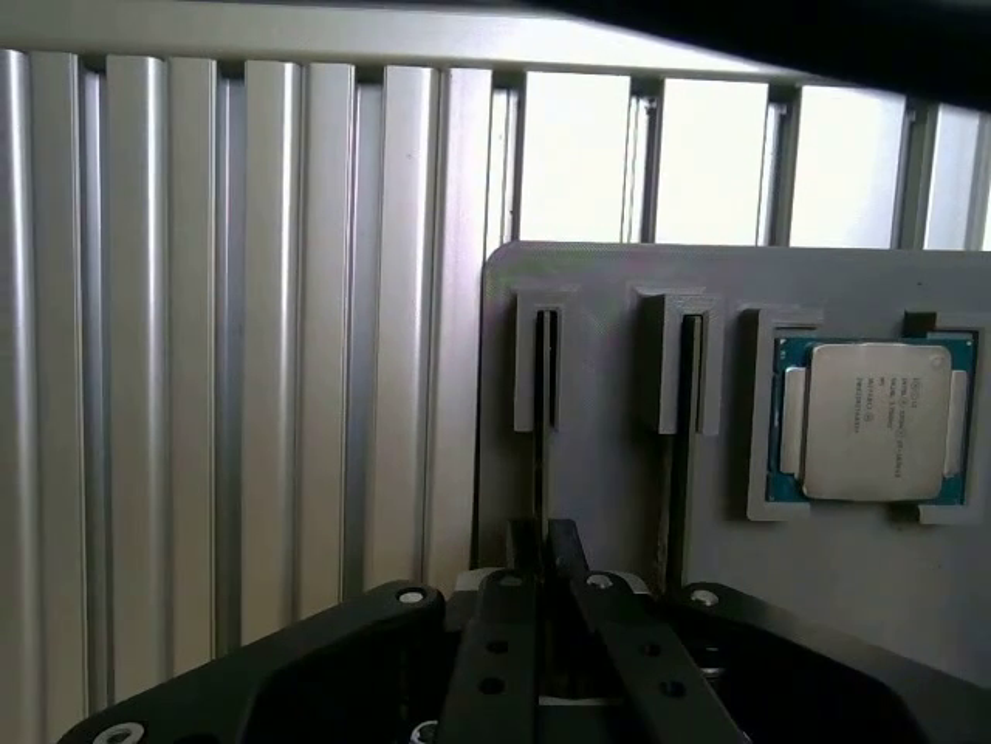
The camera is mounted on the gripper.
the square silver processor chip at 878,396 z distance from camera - 16.2 cm
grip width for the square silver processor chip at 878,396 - 3.8 cm
